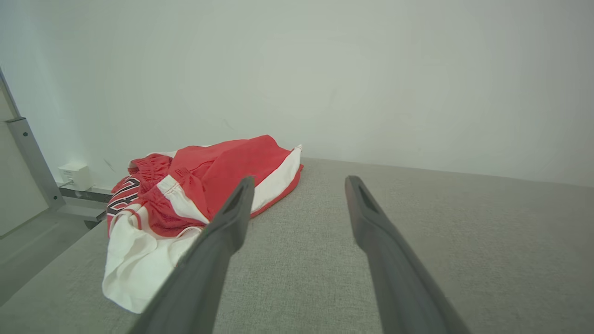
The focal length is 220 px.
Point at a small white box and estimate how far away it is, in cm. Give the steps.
Pixel: (74, 175)
Endpoints: (72, 163), (82, 190)
Size in pixels = √((82 - 72)² + (190 - 163)²) = 29 px
Actual size ≈ 10.8 cm
Depth = focal length × actual size / size in pixels = 220 × 10.8 / 29 = 81.9 cm
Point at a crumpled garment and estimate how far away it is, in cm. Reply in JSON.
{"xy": [200, 194], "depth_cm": 25.4}
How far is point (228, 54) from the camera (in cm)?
60.0
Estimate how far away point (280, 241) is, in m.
0.273
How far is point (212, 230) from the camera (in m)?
0.076
